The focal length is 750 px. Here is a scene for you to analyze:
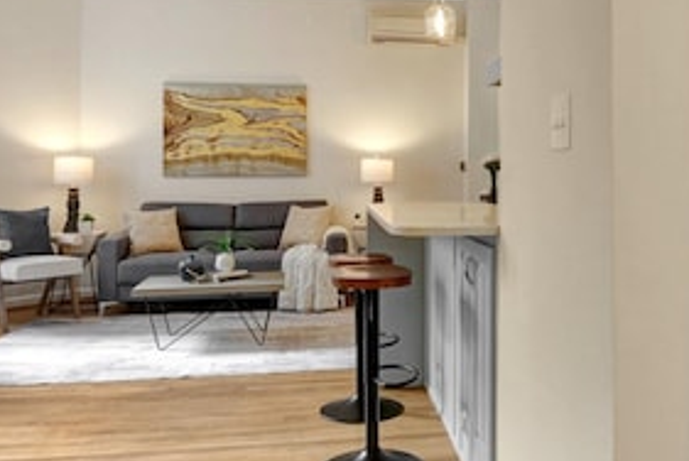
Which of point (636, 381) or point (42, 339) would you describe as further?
point (42, 339)

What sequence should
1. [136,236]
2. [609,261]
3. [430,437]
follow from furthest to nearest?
1. [136,236]
2. [430,437]
3. [609,261]

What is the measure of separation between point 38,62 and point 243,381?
3862 mm

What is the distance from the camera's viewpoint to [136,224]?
21.2 feet

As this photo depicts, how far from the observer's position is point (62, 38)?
672 cm

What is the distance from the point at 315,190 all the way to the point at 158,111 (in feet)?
5.05

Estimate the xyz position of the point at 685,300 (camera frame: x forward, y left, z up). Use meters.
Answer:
(1.35, -0.65, -0.13)

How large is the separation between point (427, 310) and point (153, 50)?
14.1 feet

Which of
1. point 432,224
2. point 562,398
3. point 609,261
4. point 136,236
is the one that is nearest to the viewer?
point 609,261

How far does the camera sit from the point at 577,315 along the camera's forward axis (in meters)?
1.54

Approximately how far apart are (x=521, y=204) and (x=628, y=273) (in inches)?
24.9

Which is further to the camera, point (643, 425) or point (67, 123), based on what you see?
point (67, 123)

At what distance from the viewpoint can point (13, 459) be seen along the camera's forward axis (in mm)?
3130

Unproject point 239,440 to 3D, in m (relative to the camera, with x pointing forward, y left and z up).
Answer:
(3.22, 0.40, -0.84)

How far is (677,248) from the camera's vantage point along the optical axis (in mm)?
1344

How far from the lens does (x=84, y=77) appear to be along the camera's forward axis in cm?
688

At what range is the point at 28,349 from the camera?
16.3 ft

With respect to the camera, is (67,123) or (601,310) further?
(67,123)

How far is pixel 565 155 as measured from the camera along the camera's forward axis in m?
1.60

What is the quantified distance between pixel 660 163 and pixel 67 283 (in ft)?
18.9

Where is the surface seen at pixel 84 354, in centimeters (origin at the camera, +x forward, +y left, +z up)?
(479, 149, -72)

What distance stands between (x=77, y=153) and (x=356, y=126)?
7.92 feet

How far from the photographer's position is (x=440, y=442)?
9.97 feet
